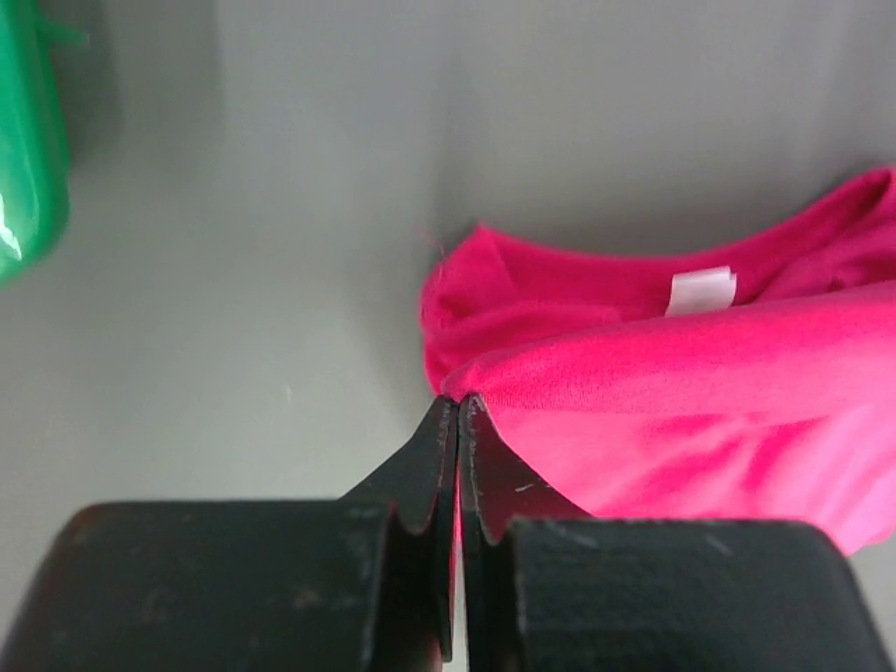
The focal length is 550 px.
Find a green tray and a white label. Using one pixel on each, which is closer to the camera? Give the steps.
Green tray: pixel (32, 132), depth ≈ 10.3 cm
White label: pixel (707, 290), depth ≈ 20.5 cm
Comparison: 10.3 < 20.5
Closer to the camera: green tray
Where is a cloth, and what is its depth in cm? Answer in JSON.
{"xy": [748, 409], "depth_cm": 16.2}
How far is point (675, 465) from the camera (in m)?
0.22
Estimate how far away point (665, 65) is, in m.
0.19
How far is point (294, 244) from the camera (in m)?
0.18
